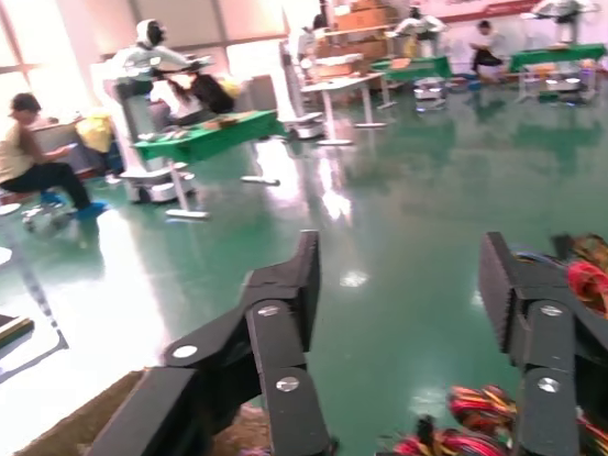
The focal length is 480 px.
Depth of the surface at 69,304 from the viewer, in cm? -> 329 centimetres
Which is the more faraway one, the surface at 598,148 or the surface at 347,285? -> the surface at 598,148
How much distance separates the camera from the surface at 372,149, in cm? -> 560 centimetres
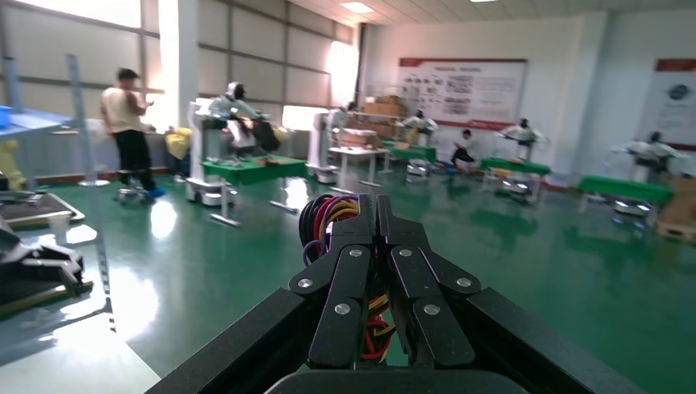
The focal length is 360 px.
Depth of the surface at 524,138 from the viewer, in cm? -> 705 centimetres
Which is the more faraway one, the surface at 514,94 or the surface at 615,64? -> the surface at 514,94
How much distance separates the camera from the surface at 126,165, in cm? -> 494 centimetres
